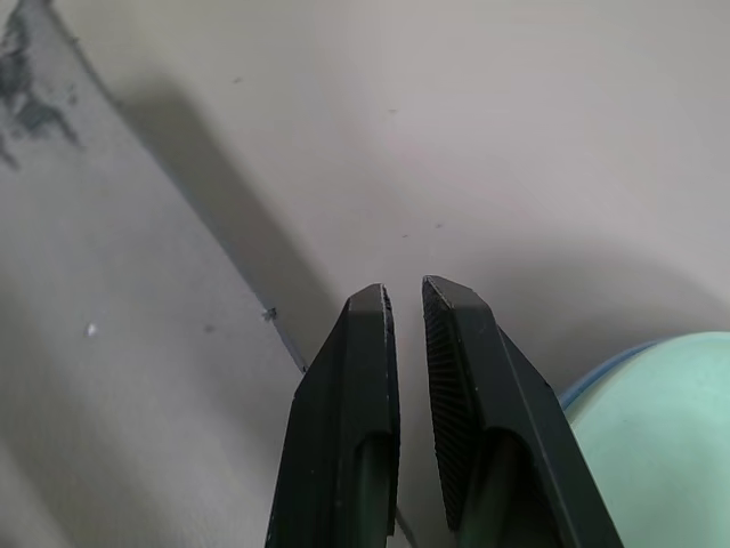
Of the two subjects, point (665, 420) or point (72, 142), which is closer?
point (72, 142)

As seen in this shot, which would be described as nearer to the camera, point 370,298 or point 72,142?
point 370,298

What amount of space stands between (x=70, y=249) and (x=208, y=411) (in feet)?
0.172

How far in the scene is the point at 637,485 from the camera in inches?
5.60

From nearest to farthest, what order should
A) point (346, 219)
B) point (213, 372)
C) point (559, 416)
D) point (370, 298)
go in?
point (559, 416), point (370, 298), point (213, 372), point (346, 219)

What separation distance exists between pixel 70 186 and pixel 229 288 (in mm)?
47

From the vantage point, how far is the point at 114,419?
10.7 cm

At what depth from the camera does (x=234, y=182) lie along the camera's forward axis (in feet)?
0.424

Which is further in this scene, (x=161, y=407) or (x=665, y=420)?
(x=665, y=420)

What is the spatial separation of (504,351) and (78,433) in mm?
100

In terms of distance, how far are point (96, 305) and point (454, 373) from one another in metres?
0.089

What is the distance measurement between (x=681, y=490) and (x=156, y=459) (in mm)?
165

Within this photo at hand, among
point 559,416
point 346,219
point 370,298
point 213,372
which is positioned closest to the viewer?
point 559,416

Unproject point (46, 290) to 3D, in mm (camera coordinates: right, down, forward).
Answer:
(-75, 4, 109)

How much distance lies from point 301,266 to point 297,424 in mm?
69

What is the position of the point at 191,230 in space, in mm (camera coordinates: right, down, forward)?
(-43, -11, 116)

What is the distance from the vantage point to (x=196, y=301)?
0.112 meters

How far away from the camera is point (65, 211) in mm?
112

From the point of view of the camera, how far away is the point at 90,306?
0.359 feet

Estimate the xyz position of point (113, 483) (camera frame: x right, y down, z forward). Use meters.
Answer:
(-0.057, 0.050, 0.106)

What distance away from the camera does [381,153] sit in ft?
0.487

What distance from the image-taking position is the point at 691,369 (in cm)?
14.8

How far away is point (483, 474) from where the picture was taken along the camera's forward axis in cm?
6.2
